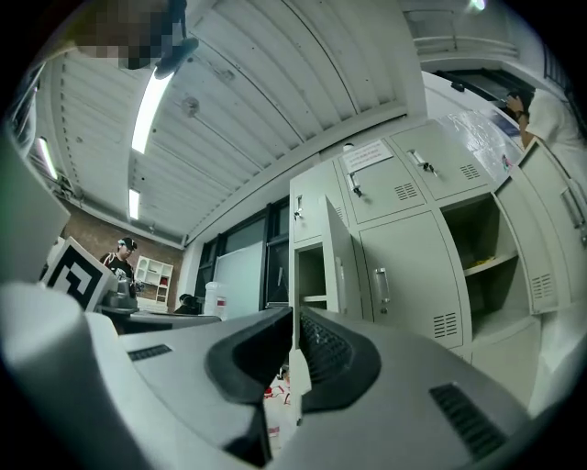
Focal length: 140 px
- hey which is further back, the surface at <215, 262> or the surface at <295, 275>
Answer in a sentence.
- Of the two, the surface at <215, 262> and the surface at <295, 275>, the farther is the surface at <215, 262>.
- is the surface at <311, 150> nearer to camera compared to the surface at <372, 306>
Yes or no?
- no
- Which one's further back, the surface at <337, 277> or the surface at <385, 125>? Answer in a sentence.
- As for the surface at <337, 277> and the surface at <385, 125>, the farther away is the surface at <385, 125>.
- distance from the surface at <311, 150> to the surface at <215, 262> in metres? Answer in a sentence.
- Measured point to point, the surface at <311, 150> and the surface at <215, 262> are 2.849 m apart.
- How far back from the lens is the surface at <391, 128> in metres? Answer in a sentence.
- The distance from the camera to the surface at <391, 128> is 1.071 m.
